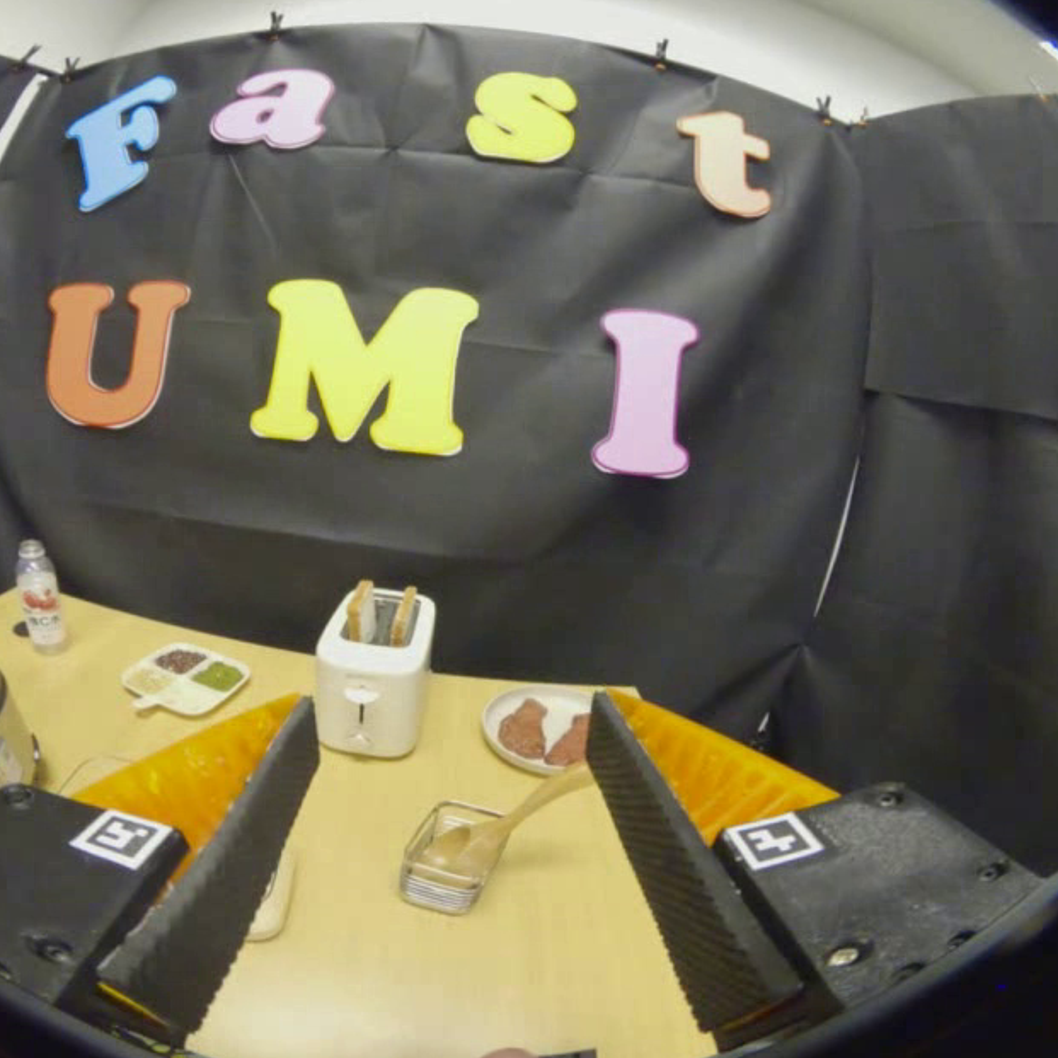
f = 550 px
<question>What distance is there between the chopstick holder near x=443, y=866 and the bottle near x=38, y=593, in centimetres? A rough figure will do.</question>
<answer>68 cm</answer>
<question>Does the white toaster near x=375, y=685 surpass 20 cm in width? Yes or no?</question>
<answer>No</answer>
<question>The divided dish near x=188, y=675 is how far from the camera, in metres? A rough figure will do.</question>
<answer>0.68 m</answer>
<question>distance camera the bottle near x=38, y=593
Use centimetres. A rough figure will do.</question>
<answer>62 cm</answer>
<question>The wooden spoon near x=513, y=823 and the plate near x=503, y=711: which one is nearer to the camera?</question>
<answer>The wooden spoon</answer>
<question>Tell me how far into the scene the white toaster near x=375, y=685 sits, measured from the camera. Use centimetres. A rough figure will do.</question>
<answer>56 cm</answer>
